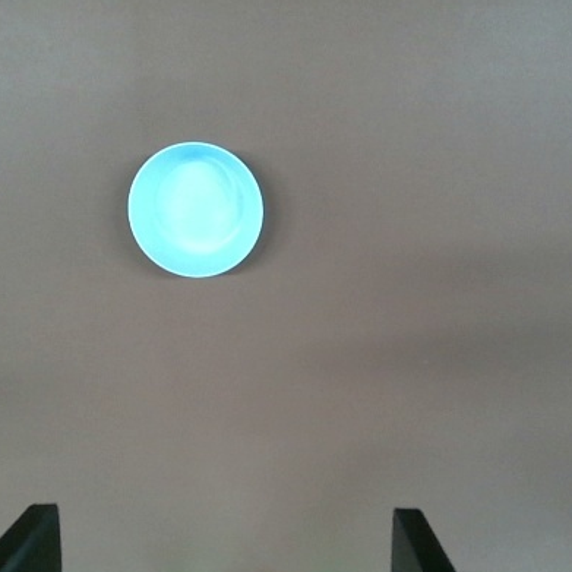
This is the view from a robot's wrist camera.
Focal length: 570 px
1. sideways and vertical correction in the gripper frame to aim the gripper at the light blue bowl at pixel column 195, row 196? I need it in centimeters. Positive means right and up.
[-5.5, 12.8]
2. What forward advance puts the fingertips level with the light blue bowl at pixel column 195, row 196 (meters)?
0.396
